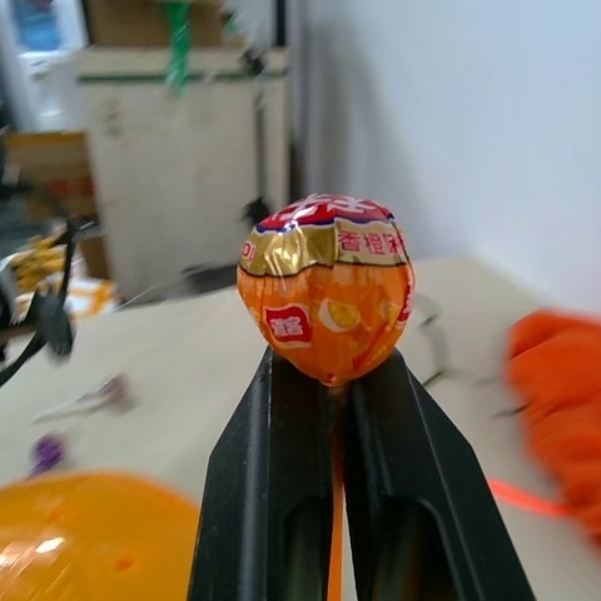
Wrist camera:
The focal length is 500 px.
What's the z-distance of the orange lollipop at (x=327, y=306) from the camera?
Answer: About 66 millimeters.
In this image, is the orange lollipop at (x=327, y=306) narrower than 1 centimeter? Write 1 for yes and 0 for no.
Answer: 0
